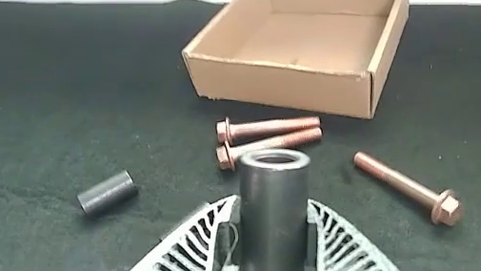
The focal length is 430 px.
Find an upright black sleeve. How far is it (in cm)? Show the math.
Location: (273, 218)
Opposite edges: (241, 220), (307, 220)
Span in pixels = 307 - 241 = 66 px
True span ≈ 1.9 cm
Distance from the camera = focal length × true span / span in pixels = 430 × 1.9 / 66 = 12.4 cm
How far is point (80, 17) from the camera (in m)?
0.528
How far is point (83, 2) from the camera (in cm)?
56.5
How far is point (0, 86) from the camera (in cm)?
42.6
